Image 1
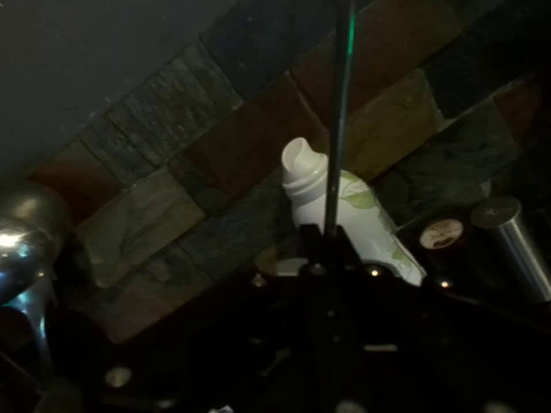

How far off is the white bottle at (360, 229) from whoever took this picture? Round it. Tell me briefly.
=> Close to 25 centimetres.
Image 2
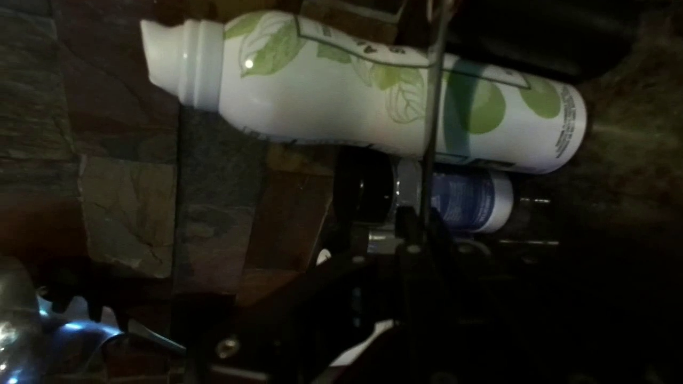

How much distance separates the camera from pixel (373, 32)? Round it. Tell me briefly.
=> 19 centimetres from the camera.
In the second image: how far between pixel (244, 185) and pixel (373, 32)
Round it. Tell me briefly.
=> Around 12 centimetres, point to point.
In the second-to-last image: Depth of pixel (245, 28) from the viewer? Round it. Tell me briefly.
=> Maybe 25 centimetres.
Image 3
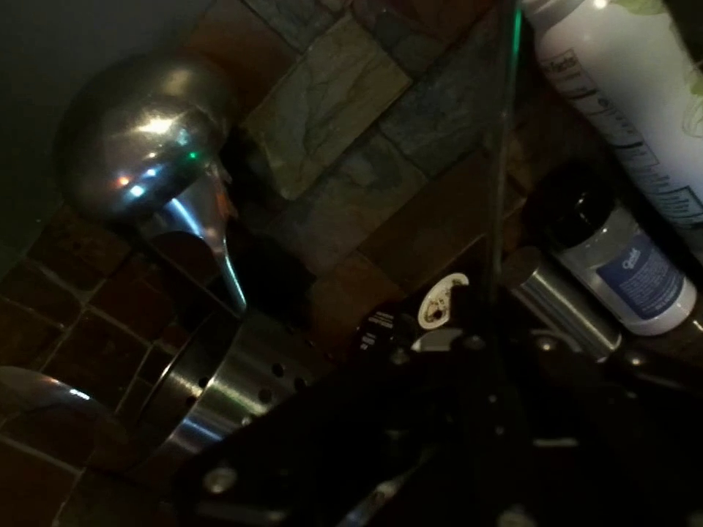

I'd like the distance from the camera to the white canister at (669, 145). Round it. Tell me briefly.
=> 23 centimetres.
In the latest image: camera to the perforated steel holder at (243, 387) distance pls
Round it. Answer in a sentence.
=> I'd estimate 27 centimetres.
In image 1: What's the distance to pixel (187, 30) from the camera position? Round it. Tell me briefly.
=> 25 centimetres from the camera.
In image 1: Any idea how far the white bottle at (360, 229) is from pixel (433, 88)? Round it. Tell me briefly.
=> Straight line: 11 centimetres.
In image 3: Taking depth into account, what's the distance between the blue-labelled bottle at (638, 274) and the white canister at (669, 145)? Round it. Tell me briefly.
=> Estimated: 7 centimetres.
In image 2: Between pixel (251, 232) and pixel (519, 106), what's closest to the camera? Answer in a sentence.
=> That's pixel (519, 106).
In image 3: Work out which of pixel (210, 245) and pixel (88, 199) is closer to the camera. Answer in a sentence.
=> Pretty sure it's pixel (88, 199).
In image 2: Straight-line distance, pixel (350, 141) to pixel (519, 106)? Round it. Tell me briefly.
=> About 8 centimetres apart.
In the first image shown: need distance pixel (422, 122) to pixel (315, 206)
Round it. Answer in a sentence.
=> I'd say 10 centimetres.
